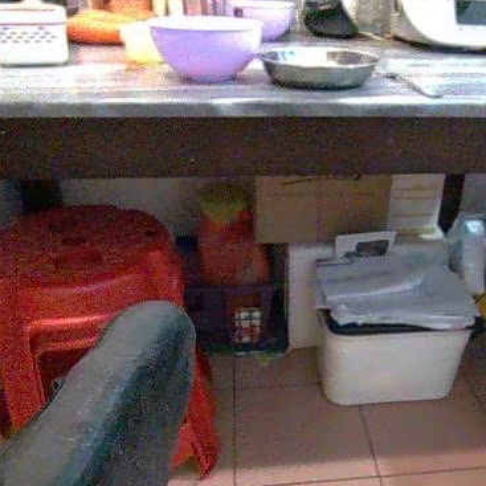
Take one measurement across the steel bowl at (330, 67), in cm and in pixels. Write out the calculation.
Physical span ≈ 13.3 cm
Edges: (265, 67), (374, 67)
Span in the image = 374 - 265 = 109 px
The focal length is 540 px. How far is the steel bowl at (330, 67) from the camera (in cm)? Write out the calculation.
Depth = focal length · physical span / span in the image = 540 · 13.3 / 109 = 65.9 cm
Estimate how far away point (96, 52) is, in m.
0.856
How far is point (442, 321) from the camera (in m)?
1.116
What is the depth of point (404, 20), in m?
0.976
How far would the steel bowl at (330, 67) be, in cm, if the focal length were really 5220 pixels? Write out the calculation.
Depth = focal length · physical span / span in the image = 5220 · 13.3 / 109 = 636.9 cm
